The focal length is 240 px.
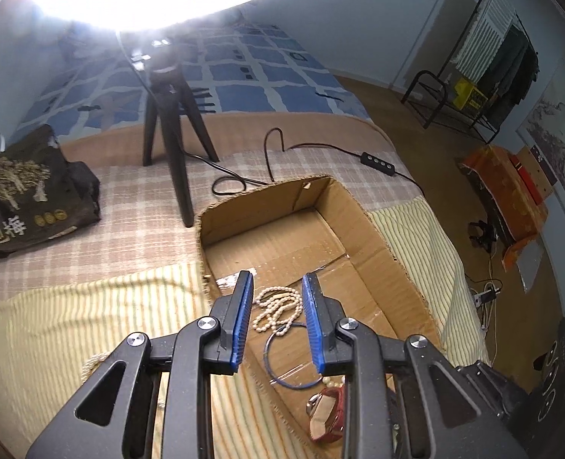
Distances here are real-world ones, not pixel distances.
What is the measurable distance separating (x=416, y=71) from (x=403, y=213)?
2031 millimetres

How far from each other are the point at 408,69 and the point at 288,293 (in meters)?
2.180

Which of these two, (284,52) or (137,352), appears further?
(284,52)

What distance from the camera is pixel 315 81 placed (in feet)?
1.919

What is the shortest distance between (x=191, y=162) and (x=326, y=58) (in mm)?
1581

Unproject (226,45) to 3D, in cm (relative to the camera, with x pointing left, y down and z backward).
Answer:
(19.3, -63.9, -62.0)

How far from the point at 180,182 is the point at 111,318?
0.548 feet

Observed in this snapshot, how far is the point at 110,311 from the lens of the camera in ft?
0.609

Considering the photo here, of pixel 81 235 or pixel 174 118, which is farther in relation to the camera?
pixel 81 235

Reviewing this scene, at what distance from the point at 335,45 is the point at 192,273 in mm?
1729

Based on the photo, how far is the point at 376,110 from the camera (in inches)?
51.81

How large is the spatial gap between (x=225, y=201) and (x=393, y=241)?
9.59 inches

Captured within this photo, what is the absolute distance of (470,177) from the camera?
119.9cm

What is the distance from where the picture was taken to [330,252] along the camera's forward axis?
0.279 meters

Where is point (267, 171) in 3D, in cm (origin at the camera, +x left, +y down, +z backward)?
(2.2, -8.3, -33.0)

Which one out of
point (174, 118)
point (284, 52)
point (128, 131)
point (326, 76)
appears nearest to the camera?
point (174, 118)

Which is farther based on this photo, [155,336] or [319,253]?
[319,253]

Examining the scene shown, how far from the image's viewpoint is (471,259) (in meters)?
0.847

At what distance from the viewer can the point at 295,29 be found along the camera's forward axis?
1.081m

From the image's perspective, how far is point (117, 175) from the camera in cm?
26.8

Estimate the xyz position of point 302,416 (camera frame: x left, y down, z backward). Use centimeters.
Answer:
(-2.1, 18.7, -18.0)

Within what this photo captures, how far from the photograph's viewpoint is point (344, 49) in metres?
1.279

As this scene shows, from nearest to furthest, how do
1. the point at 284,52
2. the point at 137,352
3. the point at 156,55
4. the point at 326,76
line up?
1. the point at 137,352
2. the point at 156,55
3. the point at 326,76
4. the point at 284,52
